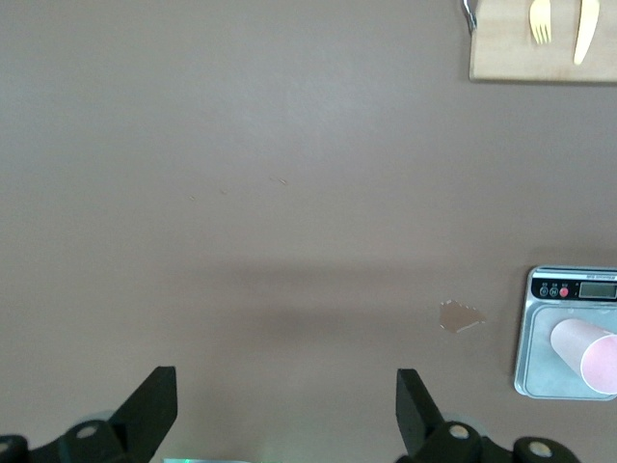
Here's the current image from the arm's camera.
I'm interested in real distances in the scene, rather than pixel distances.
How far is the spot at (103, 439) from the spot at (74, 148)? 537 millimetres
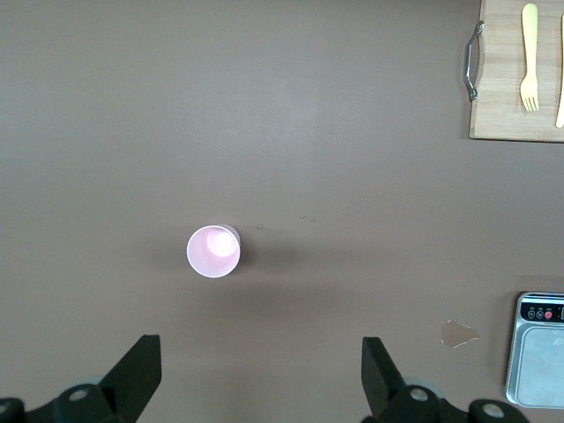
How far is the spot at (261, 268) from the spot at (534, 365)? 493 millimetres
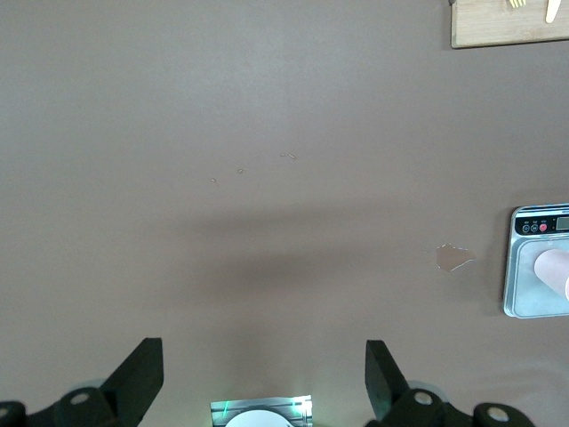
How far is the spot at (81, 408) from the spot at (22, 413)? 16 millimetres
